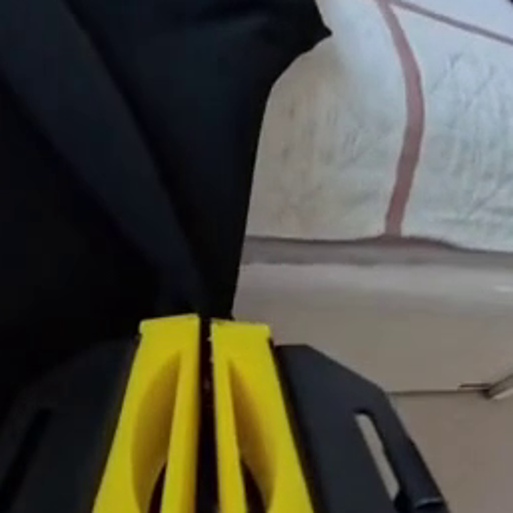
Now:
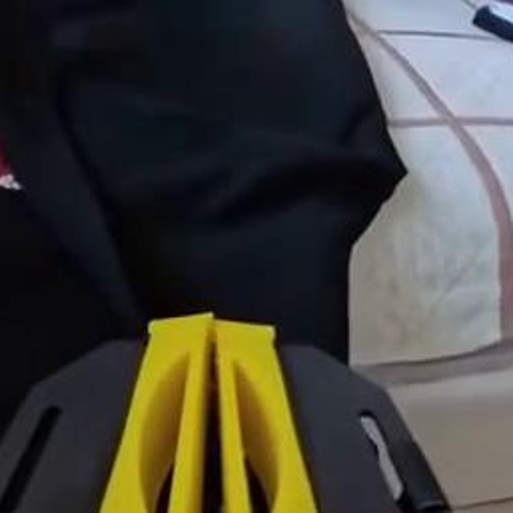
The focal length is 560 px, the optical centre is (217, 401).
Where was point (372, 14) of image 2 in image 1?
out of view
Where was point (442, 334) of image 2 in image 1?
[324, 214]
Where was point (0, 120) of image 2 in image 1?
out of view
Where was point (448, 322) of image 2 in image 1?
[333, 202]
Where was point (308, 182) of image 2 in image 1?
[217, 14]
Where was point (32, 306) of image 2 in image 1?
out of view
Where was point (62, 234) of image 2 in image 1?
out of view
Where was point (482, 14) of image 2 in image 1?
out of view
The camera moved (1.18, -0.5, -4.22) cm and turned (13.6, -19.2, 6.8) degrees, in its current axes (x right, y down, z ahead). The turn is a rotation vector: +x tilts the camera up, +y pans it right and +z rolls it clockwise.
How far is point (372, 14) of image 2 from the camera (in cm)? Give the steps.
Same point in image 1: out of view, so can't triangulate
Estimated depth ≈ 46.8 cm
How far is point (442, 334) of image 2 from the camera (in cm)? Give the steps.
Same point in image 1: (324, 214)
Lens distortion: too large to triangulate
Estimated depth ≈ 31.4 cm
